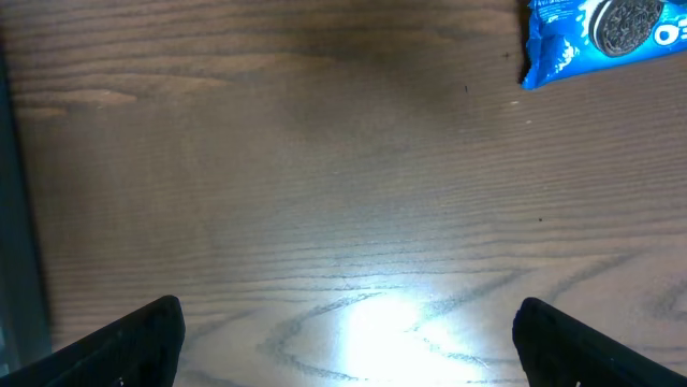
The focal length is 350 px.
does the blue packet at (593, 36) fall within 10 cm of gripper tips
No.
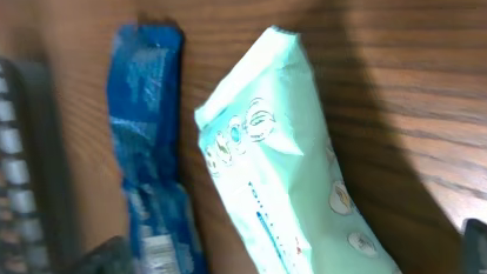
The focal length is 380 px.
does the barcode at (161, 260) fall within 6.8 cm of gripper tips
No.
